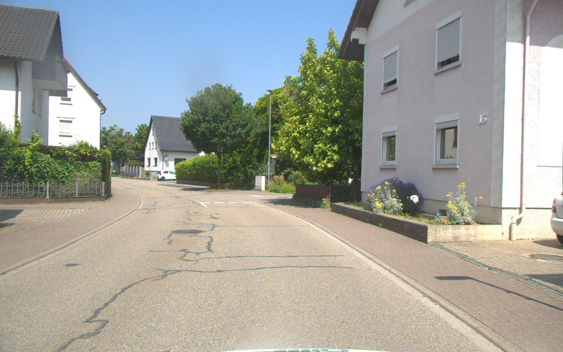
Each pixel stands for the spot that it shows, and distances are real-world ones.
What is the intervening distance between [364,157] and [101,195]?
44.9ft

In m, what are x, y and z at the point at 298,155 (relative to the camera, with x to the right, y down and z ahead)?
(0.55, -0.73, 21.28)

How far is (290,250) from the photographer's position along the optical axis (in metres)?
9.73

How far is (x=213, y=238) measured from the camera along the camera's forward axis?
11511 mm

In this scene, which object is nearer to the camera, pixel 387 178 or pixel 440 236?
pixel 440 236

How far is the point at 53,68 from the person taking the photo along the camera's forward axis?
27.0 metres

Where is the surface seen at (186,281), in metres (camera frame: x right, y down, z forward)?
(-1.47, 1.52, 6.97)

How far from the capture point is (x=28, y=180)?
851 inches

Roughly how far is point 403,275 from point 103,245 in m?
6.59

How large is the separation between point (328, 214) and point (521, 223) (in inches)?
307

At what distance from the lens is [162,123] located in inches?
3023

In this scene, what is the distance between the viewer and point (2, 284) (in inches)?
266

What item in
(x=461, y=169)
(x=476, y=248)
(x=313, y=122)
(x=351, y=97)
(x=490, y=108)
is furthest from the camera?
(x=351, y=97)

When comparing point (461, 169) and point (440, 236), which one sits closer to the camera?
point (440, 236)

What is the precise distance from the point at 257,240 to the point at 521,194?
247 inches

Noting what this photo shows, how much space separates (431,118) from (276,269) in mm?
8347

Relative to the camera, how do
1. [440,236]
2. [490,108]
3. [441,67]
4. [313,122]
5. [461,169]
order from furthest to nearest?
[313,122], [441,67], [461,169], [490,108], [440,236]

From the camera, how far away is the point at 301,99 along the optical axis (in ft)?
81.1

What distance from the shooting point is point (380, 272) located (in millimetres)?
7644

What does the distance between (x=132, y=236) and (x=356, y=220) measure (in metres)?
6.99

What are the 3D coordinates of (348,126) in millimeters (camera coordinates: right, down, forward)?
(2714, -1912, 20511)

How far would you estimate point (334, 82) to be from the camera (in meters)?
21.4

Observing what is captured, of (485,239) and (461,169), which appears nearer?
(485,239)
